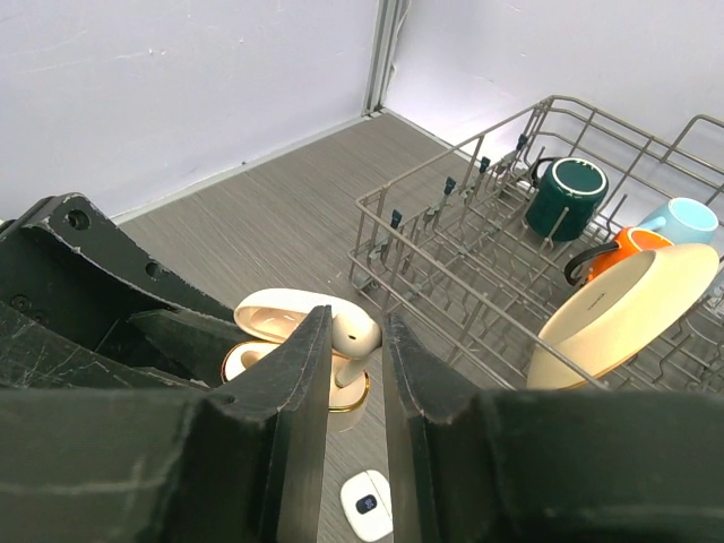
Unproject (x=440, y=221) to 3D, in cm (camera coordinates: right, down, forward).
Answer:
(11.1, -7.2, 63.9)

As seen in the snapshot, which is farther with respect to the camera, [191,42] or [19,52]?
[191,42]

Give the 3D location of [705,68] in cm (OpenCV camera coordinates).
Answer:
(42.3, -25.1, 54.3)

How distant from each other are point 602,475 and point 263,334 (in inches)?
5.84

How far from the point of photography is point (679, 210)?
1.710ft

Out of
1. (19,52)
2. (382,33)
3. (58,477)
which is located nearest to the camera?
(58,477)

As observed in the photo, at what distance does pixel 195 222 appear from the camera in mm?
592

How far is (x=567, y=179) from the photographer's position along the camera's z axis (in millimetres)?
571

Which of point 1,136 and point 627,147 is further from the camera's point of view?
point 627,147

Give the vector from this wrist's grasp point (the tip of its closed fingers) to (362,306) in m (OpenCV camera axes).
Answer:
(0.001, 0.024, 0.388)

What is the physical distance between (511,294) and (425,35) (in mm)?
512

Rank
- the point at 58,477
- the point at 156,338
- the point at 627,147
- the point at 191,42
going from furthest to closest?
1. the point at 627,147
2. the point at 191,42
3. the point at 156,338
4. the point at 58,477

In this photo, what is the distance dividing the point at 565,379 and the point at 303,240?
0.367 metres

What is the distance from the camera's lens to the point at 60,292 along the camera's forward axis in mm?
162

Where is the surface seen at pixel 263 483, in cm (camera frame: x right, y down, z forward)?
(-1.2, 2.6, 5.3)

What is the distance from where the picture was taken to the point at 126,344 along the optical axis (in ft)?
0.599

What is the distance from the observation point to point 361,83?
86.3 cm

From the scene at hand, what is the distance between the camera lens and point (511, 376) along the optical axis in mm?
496

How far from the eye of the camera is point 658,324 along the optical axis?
0.314 metres

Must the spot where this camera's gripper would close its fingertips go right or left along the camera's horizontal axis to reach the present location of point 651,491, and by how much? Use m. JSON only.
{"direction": "right", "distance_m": 0.022}

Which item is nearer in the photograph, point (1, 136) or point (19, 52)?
point (19, 52)

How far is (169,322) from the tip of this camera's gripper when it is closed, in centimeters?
7.6

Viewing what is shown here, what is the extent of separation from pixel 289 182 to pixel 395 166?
18.4cm

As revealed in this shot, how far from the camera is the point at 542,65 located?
67.4 centimetres

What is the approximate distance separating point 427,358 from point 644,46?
670 millimetres

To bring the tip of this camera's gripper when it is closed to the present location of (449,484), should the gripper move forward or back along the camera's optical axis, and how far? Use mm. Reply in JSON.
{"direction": "back", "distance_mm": 106}
